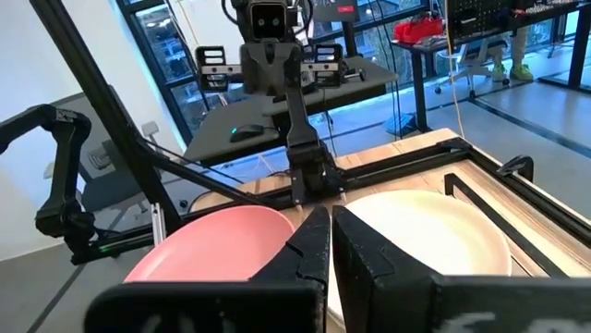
### What's the depth to the spot at (58, 129), in feet? Return JSON.
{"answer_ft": 2.4}

### Of the spot at (174, 121) and the spot at (221, 22), which lies nearer to the camera? Return JSON.
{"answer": "spot at (221, 22)"}

### Can you estimate how far the spot at (174, 121) is from the spot at (289, 68), in feet? Return JSON.
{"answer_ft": 11.7}

### Pick the farther one: the spot at (462, 82) or the spot at (289, 68). Return JSON.
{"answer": "spot at (462, 82)"}

### What is the depth value of the spot at (49, 15), in feet? Return JSON.
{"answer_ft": 1.7}

### Range to the spot at (492, 134), in feet? Return JSON.
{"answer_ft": 8.0}

